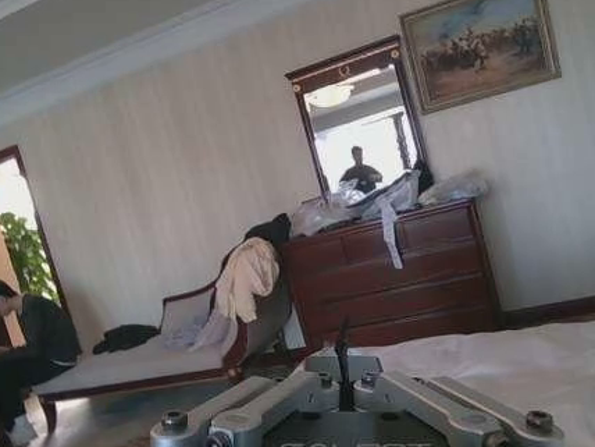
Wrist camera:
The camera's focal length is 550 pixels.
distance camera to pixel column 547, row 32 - 3.08 meters
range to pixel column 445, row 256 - 2.97 meters
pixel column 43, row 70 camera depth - 4.13 meters
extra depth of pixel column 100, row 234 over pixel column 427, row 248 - 1.32 meters
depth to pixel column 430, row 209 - 2.96 meters
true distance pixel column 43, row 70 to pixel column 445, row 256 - 3.23 meters
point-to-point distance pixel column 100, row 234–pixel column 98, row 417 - 1.38 meters
